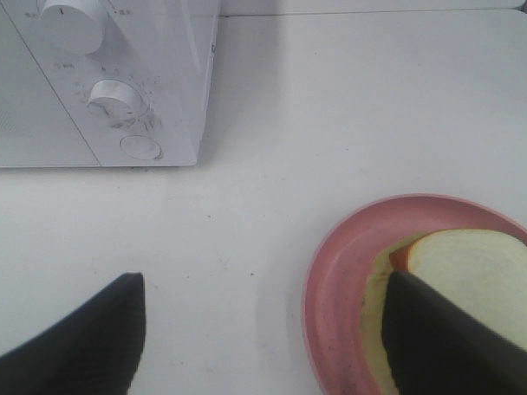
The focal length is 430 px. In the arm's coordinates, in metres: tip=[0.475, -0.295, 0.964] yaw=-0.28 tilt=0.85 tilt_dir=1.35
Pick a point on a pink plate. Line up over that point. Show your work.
Pink plate: at (322, 294)
Spot straight below the gripper: (276, 378)
Offset right in the picture ≈ 0.039 m
Offset up in the picture ≈ 0.061 m
Picture right, in the arm's axes = (cos(yaw), sin(yaw)) = (cos(-0.28), sin(-0.28)) = (0.961, -0.276)
Picture up, in the arm's axes = (-sin(yaw), cos(yaw)) = (0.276, 0.961)
Move = offset right × picture right + offset up × picture up = 0.039 × (0.961, -0.276) + 0.061 × (0.276, 0.961) = (0.054, 0.048) m
Goal = tip + move = (0.475, -0.295) + (0.054, 0.048) = (0.529, -0.247) m
Length of the move = √(0.054² + 0.048²) = 0.072 m
Already lined up (within 0.02 m)? 0.072 ≥ 0.02, so no
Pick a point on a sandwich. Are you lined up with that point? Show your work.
Sandwich: at (473, 268)
Spot straight below the gripper: (276, 378)
Offset right in the picture ≈ 0.141 m
Offset up in the picture ≈ 0.068 m
Picture right, in the arm's axes = (cos(yaw), sin(yaw)) = (cos(-0.28), sin(-0.28)) = (0.961, -0.276)
Picture up, in the arm's axes = (-sin(yaw), cos(yaw)) = (0.276, 0.961)
Move = offset right × picture right + offset up × picture up = 0.141 × (0.961, -0.276) + 0.068 × (0.276, 0.961) = (0.154, 0.026) m
Goal = tip + move = (0.475, -0.295) + (0.154, 0.026) = (0.629, -0.269) m
Length of the move = √(0.154² + 0.026²) = 0.156 m
Lined up (within 0.02 m)? 0.156 ≥ 0.02, so no
